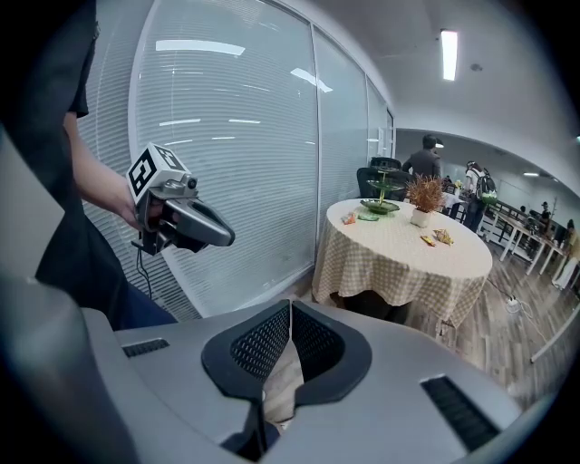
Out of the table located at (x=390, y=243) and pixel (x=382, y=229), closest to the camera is the table located at (x=390, y=243).
